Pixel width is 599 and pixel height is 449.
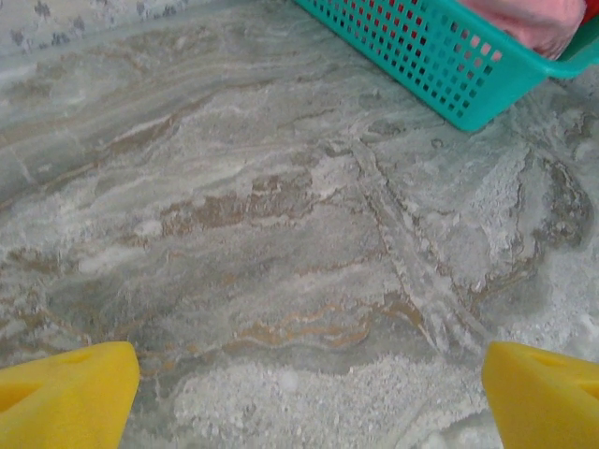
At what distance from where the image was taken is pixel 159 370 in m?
0.205

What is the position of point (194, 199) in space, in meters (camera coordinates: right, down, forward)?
(-0.080, -0.018, 0.267)

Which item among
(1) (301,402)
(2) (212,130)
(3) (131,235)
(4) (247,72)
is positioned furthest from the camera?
(4) (247,72)

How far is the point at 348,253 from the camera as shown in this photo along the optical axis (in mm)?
269

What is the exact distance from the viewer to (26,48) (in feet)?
1.077

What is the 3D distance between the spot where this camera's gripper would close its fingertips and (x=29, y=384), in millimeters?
59

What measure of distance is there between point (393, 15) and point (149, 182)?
265 mm

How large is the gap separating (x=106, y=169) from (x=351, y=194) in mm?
186

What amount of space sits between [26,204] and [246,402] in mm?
192

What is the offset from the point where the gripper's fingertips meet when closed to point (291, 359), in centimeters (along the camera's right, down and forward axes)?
(-0.9, 4.7, 13.0)

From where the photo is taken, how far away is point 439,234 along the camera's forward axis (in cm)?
29.5

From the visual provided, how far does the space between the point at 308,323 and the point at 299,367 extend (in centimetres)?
2.8

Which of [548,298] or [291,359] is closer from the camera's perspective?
[291,359]

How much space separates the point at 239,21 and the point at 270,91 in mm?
110

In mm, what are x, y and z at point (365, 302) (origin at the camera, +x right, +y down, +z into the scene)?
(42, 53, 252)

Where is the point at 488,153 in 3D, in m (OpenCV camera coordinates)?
(0.181, -0.070, 0.358)

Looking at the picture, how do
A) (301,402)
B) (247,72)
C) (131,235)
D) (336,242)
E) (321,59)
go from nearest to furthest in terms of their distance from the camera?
(301,402) < (131,235) < (336,242) < (247,72) < (321,59)

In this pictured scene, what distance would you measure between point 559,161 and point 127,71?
42.7 centimetres

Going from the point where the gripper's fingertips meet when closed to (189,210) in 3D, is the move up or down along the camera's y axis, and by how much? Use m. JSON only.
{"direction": "up", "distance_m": 0.045}

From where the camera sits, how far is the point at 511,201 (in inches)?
13.00

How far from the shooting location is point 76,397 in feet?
0.234

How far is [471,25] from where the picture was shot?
0.281 m

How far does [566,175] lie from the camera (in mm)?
365

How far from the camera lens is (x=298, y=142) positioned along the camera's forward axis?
0.316 m

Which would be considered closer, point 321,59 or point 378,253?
point 378,253

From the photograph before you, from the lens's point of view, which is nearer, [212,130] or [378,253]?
[378,253]

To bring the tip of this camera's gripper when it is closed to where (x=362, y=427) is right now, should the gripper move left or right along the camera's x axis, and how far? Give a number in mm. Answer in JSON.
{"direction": "right", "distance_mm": 33}
